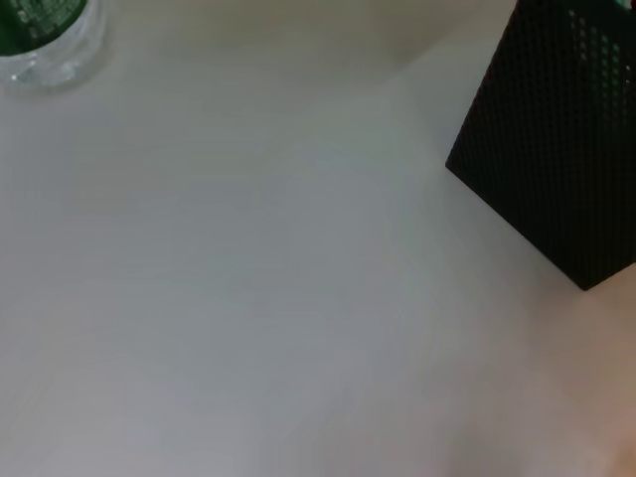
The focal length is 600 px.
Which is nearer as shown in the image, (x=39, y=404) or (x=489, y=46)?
(x=39, y=404)

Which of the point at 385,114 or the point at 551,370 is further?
the point at 385,114

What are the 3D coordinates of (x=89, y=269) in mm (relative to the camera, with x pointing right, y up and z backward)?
(-86, -11, -223)

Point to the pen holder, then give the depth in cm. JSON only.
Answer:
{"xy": [556, 149], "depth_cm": 17.7}

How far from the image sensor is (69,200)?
23.1 cm

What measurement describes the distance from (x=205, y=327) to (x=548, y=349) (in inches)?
4.81

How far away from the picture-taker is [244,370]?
21.1cm

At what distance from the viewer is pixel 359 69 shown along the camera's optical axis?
9.92 inches

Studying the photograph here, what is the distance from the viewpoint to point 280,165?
0.24 metres

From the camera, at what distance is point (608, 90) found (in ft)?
0.48

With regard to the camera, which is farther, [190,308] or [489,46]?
[489,46]

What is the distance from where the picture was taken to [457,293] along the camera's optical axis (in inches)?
8.71

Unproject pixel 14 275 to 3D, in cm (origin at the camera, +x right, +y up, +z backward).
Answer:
(-11.3, -1.3, -22.1)

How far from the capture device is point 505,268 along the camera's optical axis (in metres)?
0.22

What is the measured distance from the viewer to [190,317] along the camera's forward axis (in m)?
0.22

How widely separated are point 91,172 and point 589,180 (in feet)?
0.58

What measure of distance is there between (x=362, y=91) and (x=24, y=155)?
0.446 feet

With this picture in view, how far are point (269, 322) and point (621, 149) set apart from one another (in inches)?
4.94
